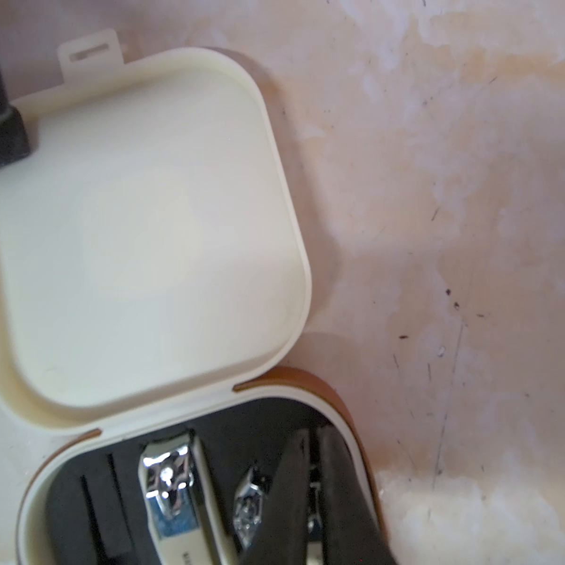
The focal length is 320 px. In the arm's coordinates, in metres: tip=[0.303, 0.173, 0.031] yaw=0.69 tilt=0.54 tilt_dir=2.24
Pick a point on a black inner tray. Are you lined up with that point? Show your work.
Black inner tray: pixel (67, 499)
Where the gripper would land: (311, 443)
Offset right in the picture ≈ -0.083 m
Offset up in the picture ≈ -0.019 m
Picture right, in the arm's axes = (cos(yaw), sin(yaw)) = (cos(0.69), sin(0.69)) = (0.771, 0.637)
Picture up, in the arm's axes = (-sin(yaw), cos(yaw)) = (-0.637, 0.771)
Move = offset right × picture right + offset up × picture up = -0.083 × (0.771, 0.637) + (-0.019) × (-0.637, 0.771) = (-0.052, -0.068) m
Target = tip + move = (0.303, 0.173) + (-0.052, -0.068) = (0.251, 0.105) m
Length of the move = √((-0.052)² + (-0.068)²) = 0.086 m
Lined up (within 0.02 m)? 0.086 ≥ 0.02, so no
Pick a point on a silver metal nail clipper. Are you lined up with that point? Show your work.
Silver metal nail clipper: pixel (170, 484)
Where the gripper would land: (311, 443)
Offset right in the picture ≈ -0.046 m
Offset up in the picture ≈ -0.011 m
Picture right, in the arm's axes = (cos(yaw), sin(yaw)) = (cos(0.69), sin(0.69)) = (0.771, 0.637)
Picture up, in the arm's axes = (-sin(yaw), cos(yaw)) = (-0.637, 0.771)
Move = offset right × picture right + offset up × picture up = -0.046 × (0.771, 0.637) + (-0.011) × (-0.637, 0.771) = (-0.028, -0.038) m
Target = tip + move = (0.303, 0.173) + (-0.028, -0.038) = (0.275, 0.135) m
Length of the move = √((-0.028)² + (-0.038)²) = 0.047 m
Lined up (within 0.02 m)? 0.047 ≥ 0.02, so no
